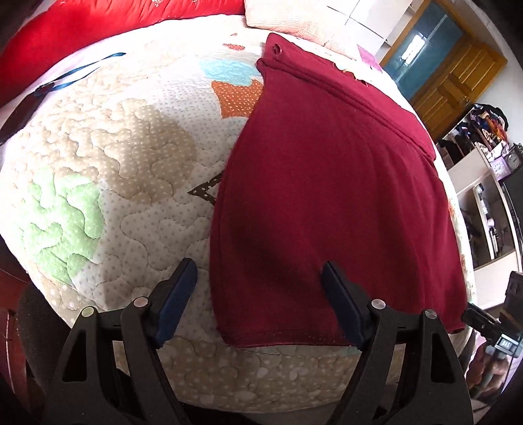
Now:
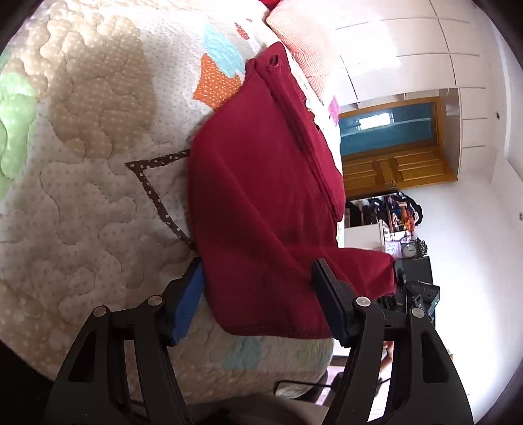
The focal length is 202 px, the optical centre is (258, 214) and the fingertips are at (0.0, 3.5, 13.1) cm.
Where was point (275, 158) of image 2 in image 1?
[332, 126]
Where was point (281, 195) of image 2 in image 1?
[355, 155]
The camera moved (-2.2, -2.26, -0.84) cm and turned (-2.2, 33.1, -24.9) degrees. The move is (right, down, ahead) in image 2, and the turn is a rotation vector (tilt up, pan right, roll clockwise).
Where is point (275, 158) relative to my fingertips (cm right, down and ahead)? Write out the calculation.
Match in image 1: (332, 126)
Lens distortion: too large to triangulate
Depth by eye ≈ 23.4 cm
Right of the camera ≈ 2.1 cm
Down from the camera ≈ -6.7 cm
Offset = (right, down, depth) - fingertips = (2.1, -6.7, 23.4) - (0.0, 3.5, 13.1) = (2.1, -10.2, 10.3) cm
Between the fingers? no
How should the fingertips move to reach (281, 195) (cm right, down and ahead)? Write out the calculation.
Match in image 1: (355, 155)
Lens distortion: too large to triangulate
Depth by eye ≈ 23.4 cm
Right of the camera = (x - centre x) * depth / focal length = (281 - 258) * 23.4 / 202 = 2.7 cm
Down from the camera = (y - centre y) * depth / focal length = (195 - 214) * 23.4 / 202 = -2.2 cm
Offset = (right, down, depth) - fingertips = (2.7, -2.2, 23.4) - (0.0, 3.5, 13.1) = (2.7, -5.7, 10.3) cm
Between the fingers? no
